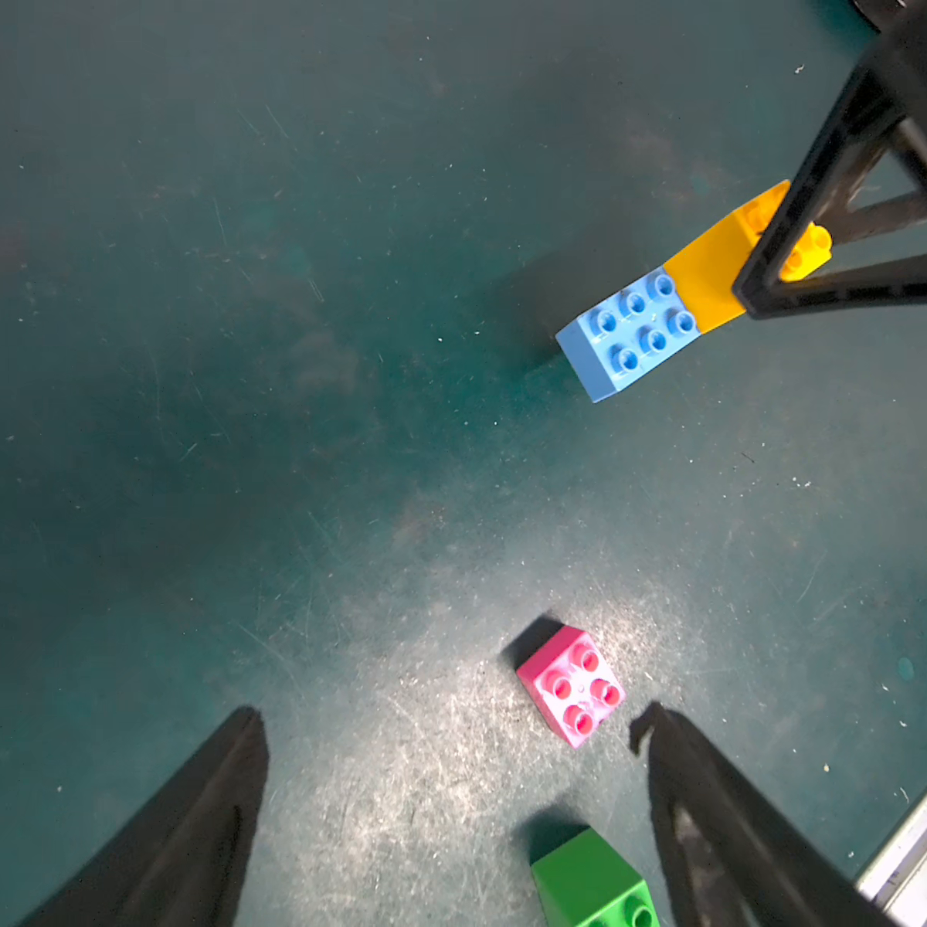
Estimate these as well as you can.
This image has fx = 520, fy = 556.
The green brick at [593, 890] lies roughly 5.8 inches from the fingertips.
Only counting the approach direction, the blue brick at [634, 330] is forward of the fingertip plane by 5.4 inches.
Lining up the fingers on the blue brick at [634, 330] means moving them 2.7 inches right and 1.4 inches up.
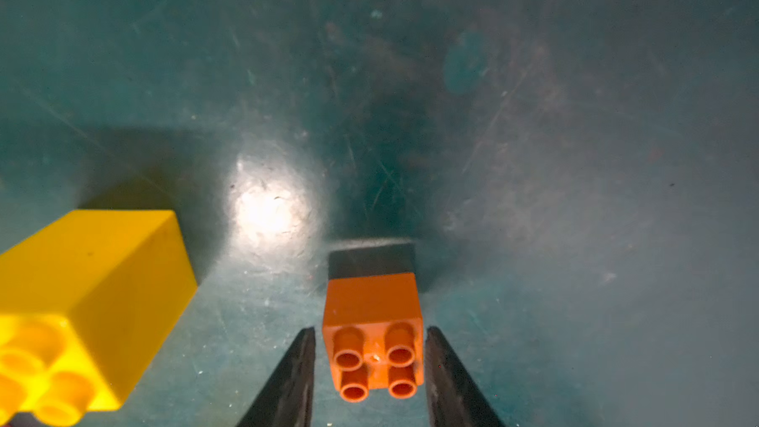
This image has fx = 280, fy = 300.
The yellow end brick at [66, 313] lies roughly 3.0 inches from the fingertips.
Lining up the fingers on the orange square brick at [371, 318] means moving them 0.1 inches right and 0.7 inches up.
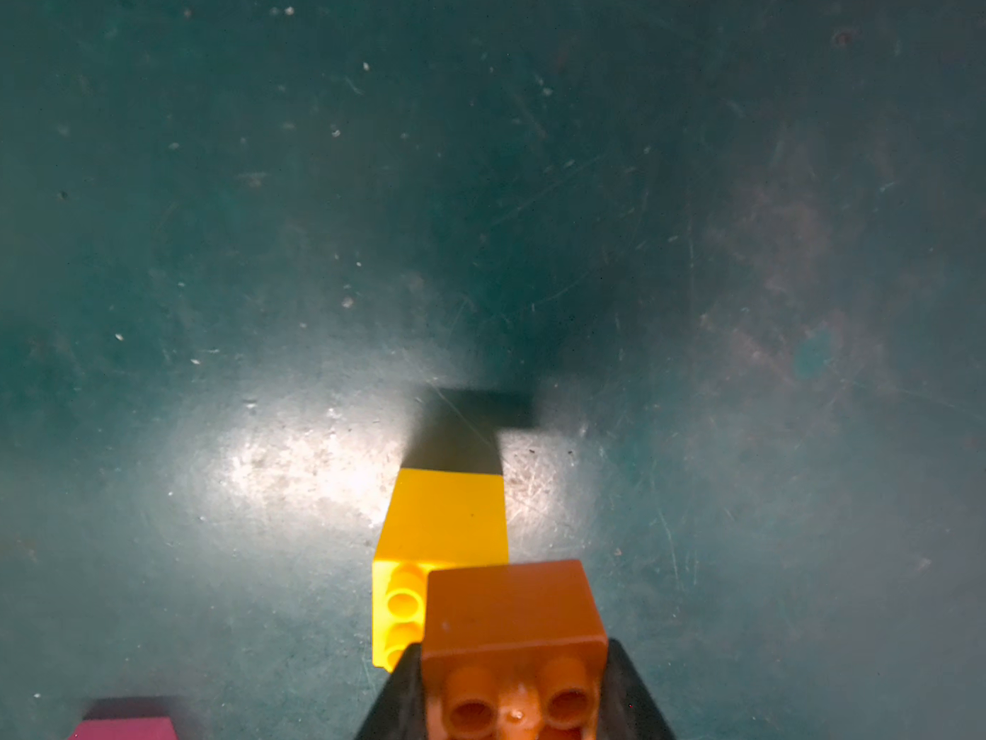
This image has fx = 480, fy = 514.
The yellow brick at [444, 527] lies roughly 1.5 inches from the fingertips.
Lining up the fingers on the orange square brick at [515, 640] means moving them 0.1 inches right and 0.9 inches up.
